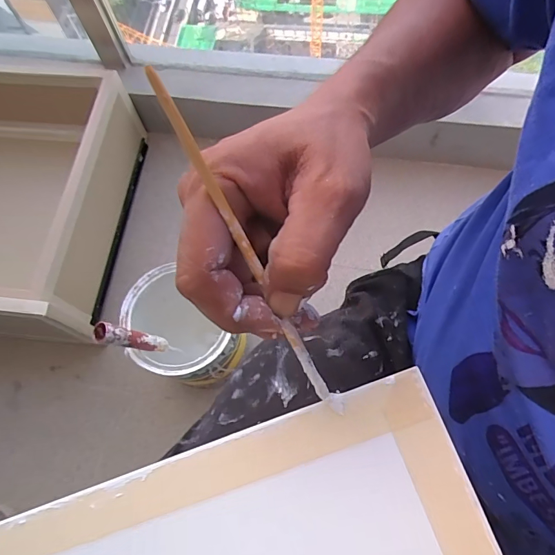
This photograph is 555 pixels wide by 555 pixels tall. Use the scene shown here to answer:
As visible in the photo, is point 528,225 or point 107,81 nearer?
point 528,225

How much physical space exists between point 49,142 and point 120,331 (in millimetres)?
671

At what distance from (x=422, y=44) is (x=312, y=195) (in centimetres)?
16.9

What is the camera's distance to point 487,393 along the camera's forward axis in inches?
9.51

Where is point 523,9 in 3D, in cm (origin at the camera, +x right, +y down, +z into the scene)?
(15.2, -16.5, 24.7)

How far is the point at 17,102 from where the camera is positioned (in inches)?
33.00

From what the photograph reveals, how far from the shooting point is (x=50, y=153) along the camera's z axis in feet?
3.167

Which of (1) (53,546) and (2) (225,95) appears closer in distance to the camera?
(1) (53,546)

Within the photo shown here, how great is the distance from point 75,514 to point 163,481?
55mm

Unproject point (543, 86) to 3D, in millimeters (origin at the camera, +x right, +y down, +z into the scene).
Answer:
(126, -91, 190)

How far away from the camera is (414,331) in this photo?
342mm

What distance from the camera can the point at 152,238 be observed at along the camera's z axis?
2.856ft

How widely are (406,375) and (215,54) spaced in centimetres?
86.4

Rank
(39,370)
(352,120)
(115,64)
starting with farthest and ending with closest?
(115,64) > (39,370) > (352,120)

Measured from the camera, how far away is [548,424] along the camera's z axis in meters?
0.210

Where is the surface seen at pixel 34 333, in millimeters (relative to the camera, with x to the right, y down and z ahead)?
(-476, 109, 785)

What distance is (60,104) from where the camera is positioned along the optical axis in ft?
2.755

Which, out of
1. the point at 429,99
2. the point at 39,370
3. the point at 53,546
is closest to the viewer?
the point at 53,546

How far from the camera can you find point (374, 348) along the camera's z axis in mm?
327

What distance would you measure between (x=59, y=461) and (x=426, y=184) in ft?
2.842

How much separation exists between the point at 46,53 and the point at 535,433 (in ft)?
3.539

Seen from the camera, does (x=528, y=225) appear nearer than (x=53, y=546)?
Yes

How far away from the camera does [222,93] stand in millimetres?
818
